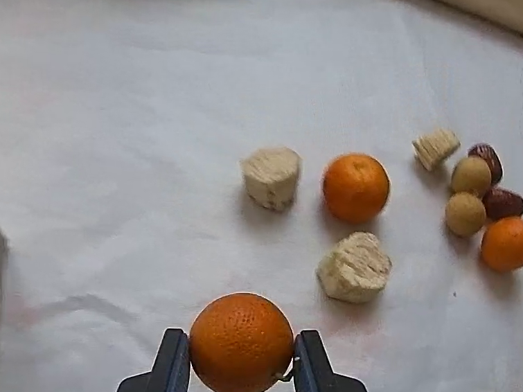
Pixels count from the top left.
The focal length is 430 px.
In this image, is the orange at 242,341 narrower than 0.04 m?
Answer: yes
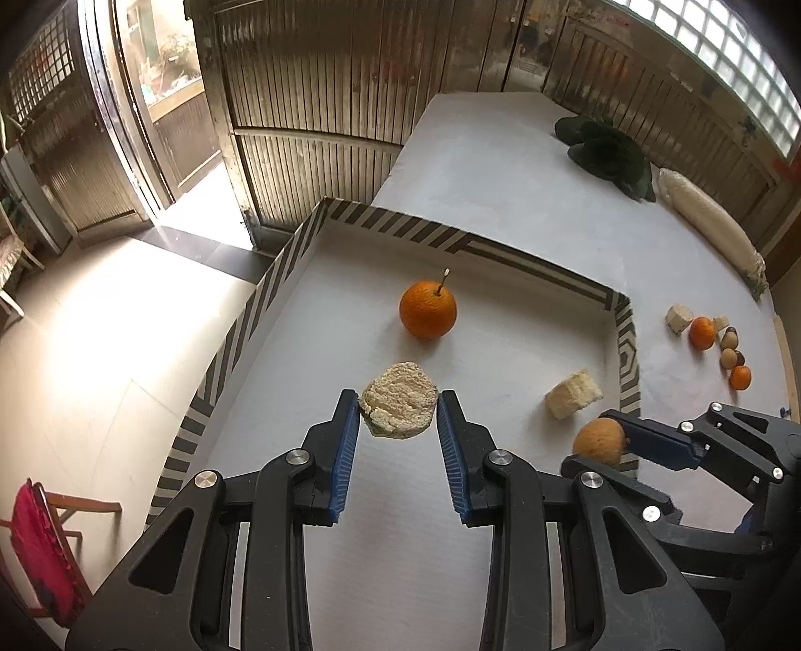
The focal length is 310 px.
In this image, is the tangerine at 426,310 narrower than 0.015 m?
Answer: no
